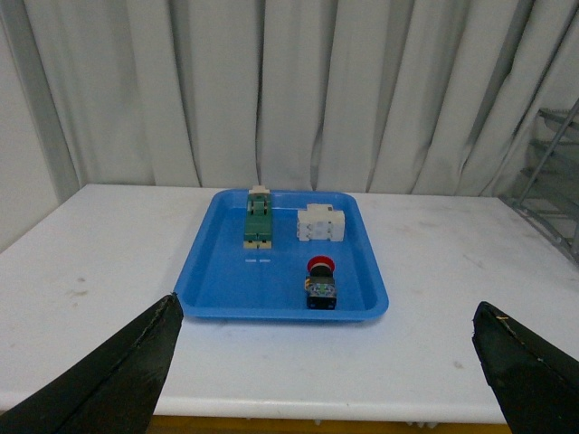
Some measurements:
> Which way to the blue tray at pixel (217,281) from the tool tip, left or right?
Left.
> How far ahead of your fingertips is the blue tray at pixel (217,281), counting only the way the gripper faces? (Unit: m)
0.314 m.
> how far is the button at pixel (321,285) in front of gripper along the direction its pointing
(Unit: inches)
10.8 in.
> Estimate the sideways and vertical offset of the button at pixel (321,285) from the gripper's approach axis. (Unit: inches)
Right 1.3 in, down 8.8 in.
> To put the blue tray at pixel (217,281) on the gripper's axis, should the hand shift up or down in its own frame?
Down.
